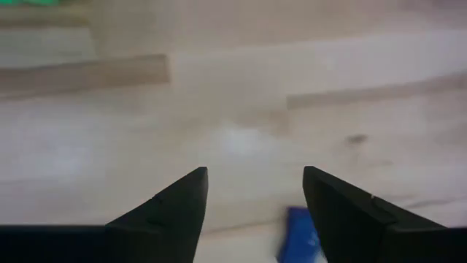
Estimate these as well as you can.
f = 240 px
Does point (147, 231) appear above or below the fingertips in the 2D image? below
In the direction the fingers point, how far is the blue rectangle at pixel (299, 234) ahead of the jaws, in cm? 7.6cm
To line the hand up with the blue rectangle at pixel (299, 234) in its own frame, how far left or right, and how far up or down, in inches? right 1.9in and down 4.2in
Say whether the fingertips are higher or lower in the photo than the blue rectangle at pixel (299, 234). higher
